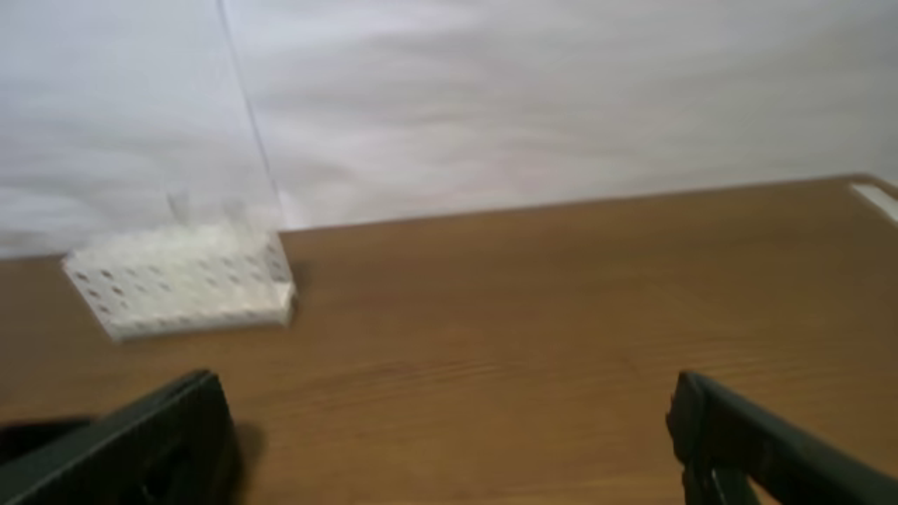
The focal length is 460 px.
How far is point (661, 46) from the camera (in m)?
0.510
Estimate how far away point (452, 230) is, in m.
0.576
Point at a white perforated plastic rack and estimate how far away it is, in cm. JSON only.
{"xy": [178, 278], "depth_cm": 41.8}
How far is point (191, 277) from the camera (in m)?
0.418
